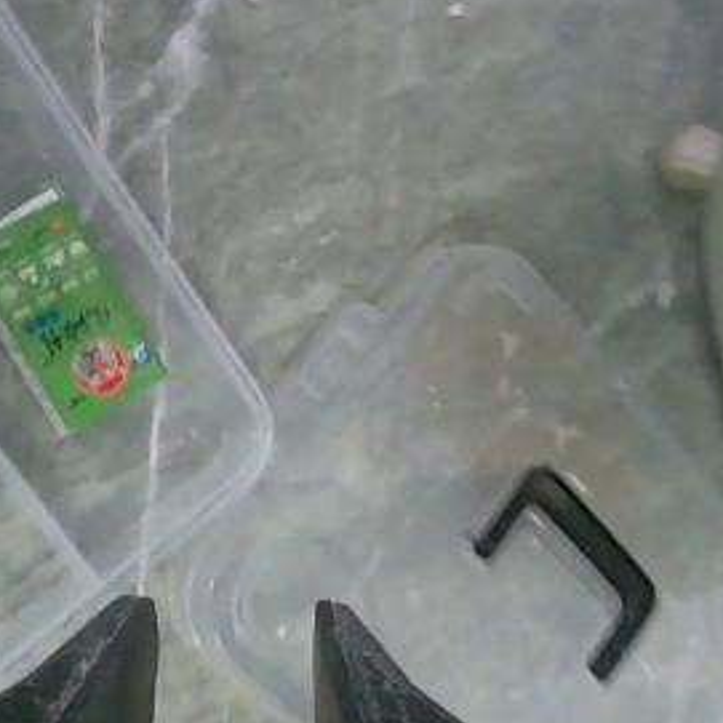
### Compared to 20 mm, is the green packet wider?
yes

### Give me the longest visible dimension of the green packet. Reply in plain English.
Approximately 58 mm.

